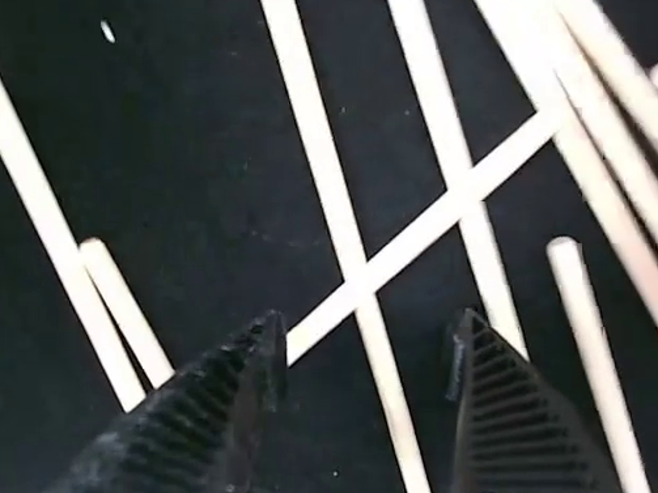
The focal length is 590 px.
The spot at (533, 161) closer than 7 centimetres to the lens? Return a boolean.
false

I need to know which of the spot at (364, 228) and the spot at (491, 394) is farther from the camera.
the spot at (364, 228)

Depth reading at the spot at (348, 136)? Roughly is fine. Spell it out.
twelve centimetres

How far off is the spot at (533, 161) from the spot at (491, 394)? Roughly is fine. Spell it out.
five centimetres

